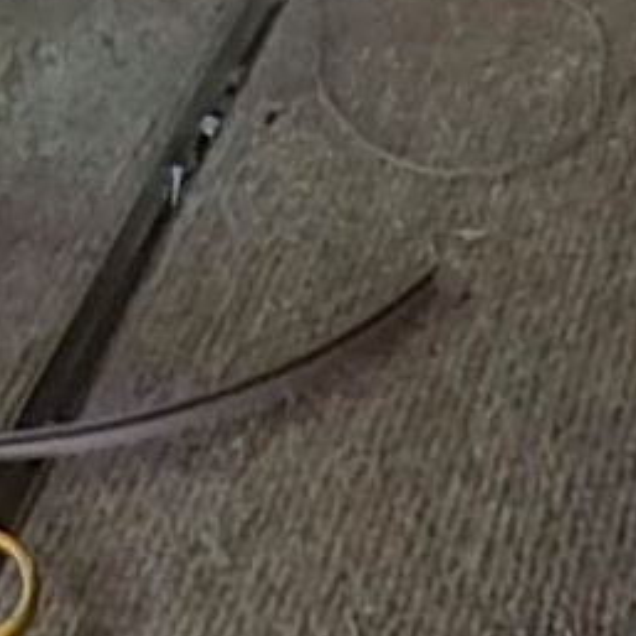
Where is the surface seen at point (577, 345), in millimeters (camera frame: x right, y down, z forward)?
(68, 7, 401)

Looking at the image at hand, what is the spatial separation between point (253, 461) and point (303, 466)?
1.3 centimetres

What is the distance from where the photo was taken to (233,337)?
40.9 centimetres

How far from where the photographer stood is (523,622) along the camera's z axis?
1.161 ft

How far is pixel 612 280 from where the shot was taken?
1.356ft

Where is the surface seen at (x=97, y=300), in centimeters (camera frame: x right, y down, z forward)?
(-6.1, -0.5, 41.7)

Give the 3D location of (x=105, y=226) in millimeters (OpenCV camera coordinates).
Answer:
(-61, -26, 431)

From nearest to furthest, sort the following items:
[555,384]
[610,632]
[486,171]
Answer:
[610,632], [555,384], [486,171]

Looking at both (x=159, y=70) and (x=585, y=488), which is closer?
(x=585, y=488)

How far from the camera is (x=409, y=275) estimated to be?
418 millimetres

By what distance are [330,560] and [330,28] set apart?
190 millimetres

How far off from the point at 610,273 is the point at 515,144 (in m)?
0.054

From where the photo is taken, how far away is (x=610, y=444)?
382mm

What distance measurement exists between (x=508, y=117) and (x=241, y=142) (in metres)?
0.081

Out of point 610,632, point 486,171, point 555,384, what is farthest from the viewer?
point 486,171

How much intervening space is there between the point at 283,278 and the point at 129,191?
0.185 ft

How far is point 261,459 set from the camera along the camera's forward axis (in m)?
0.384

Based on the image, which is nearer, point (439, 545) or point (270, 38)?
point (439, 545)

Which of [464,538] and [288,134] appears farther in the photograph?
[288,134]

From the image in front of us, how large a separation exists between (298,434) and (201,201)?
87 millimetres

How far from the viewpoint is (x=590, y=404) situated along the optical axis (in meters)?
0.389

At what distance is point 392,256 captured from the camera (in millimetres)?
423

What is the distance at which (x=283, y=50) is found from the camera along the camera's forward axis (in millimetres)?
479
